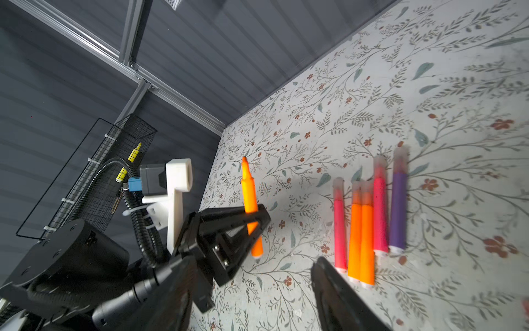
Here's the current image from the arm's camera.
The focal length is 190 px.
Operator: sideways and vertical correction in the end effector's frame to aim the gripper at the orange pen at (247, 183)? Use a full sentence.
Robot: In the gripper's frame, pointing the fingers straight at the orange pen at (247, 183) calls for a shift of 0.7 centimeters to the left and 2.8 centimeters down.
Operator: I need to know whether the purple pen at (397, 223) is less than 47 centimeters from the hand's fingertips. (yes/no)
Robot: Yes.
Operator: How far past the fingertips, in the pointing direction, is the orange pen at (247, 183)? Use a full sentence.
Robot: Along the gripper's pointing direction, the orange pen at (247, 183) lies ahead of the fingertips by 11.7 centimeters.
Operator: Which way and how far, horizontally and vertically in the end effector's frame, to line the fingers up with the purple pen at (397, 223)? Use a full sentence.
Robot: To center the purple pen at (397, 223) on the tool axis, the gripper moves 18.0 centimeters to the right and 8.0 centimeters down.
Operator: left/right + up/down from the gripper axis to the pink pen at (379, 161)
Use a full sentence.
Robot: In the tool frame, pointing the fingers straight at the pink pen at (379, 161) calls for a shift of 19.1 centimeters to the right and 3.8 centimeters down.
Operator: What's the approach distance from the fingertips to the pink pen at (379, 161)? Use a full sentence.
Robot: For the fingertips to be even with the pink pen at (379, 161), the arm must advance 18.6 centimeters.
